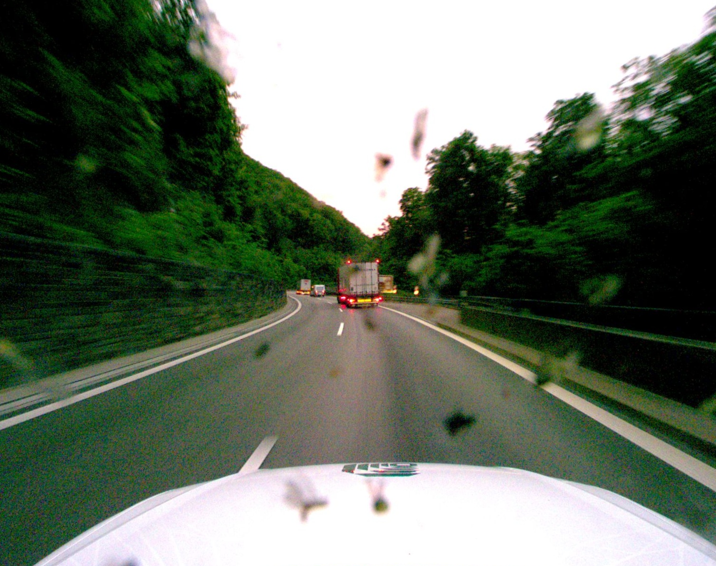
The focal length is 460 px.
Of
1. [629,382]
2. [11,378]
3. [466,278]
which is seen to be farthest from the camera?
[466,278]

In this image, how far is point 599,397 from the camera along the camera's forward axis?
5.93 m

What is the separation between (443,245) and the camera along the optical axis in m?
68.7

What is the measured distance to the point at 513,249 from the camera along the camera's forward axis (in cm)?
3049

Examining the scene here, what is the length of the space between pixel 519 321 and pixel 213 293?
12.2 metres

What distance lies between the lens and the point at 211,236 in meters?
36.1

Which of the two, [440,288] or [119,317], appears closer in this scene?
[119,317]

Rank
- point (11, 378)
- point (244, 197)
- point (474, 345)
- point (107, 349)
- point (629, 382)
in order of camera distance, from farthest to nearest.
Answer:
point (244, 197)
point (474, 345)
point (107, 349)
point (11, 378)
point (629, 382)

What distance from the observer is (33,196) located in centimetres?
1527

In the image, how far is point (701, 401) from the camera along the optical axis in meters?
5.00

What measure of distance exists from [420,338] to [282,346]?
14.0 ft

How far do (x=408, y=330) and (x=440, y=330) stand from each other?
4.58 feet

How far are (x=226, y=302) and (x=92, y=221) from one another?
5.95 m

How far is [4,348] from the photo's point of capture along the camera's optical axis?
307 inches

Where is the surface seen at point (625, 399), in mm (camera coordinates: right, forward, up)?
(3305, 5511, -1410)

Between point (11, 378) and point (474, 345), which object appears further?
point (474, 345)

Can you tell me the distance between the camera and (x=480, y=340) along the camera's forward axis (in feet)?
40.8

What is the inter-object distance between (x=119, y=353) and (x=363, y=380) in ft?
22.2

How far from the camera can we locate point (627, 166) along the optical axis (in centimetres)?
1281

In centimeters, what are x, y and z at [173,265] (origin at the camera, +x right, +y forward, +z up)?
(-580, 1489, 54)

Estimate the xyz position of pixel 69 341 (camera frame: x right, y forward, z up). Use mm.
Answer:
(-5739, 9423, -1166)

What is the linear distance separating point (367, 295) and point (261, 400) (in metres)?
31.2
